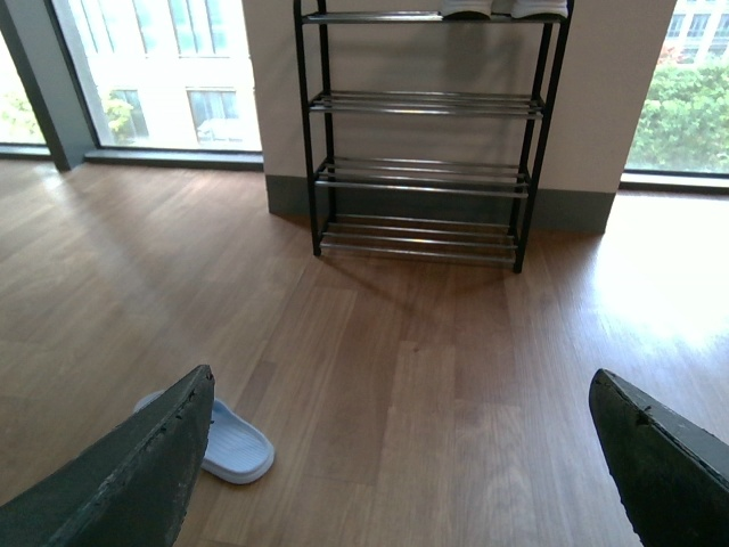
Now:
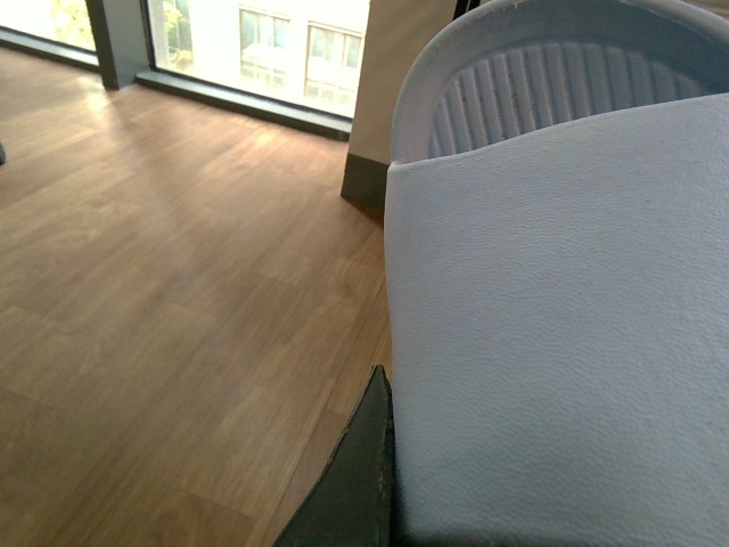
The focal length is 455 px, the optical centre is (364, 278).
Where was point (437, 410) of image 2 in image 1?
moved
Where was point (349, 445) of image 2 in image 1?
on the gripper
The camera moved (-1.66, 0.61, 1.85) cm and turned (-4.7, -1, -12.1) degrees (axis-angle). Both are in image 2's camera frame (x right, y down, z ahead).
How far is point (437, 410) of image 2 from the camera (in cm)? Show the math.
Same point in image 1: it moved, so can't triangulate
Depth ≈ 7.1 cm
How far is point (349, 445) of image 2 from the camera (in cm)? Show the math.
Same point in image 1: it moves with the camera, so can't triangulate
Depth ≈ 7.1 cm
